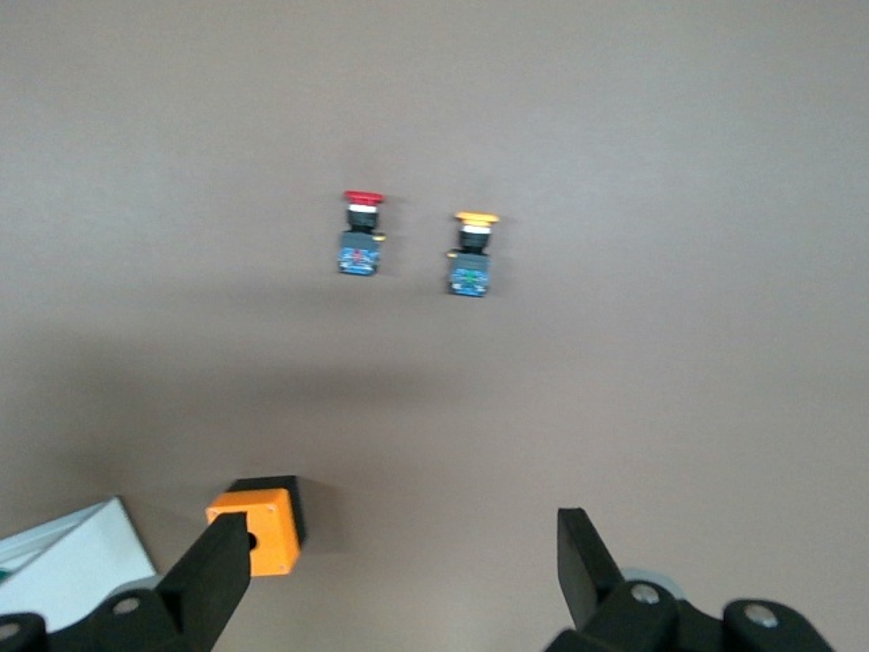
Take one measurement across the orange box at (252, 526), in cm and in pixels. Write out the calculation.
Actual size ≈ 8.3 cm
Opposite edges: (249, 491), (257, 575)
Size in pixels = √((257 - 249)² + (575 - 491)²) = 84 px
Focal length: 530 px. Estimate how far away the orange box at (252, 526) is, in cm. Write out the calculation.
Distance = focal length × actual size / size in pixels = 530 × 8.3 / 84 = 52.4 cm
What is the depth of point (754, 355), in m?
0.511
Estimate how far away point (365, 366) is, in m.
0.544
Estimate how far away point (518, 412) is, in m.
0.540
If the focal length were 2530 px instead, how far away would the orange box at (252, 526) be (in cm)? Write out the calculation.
Distance = focal length × actual size / size in pixels = 2530 × 8.3 / 84 = 250.0 cm
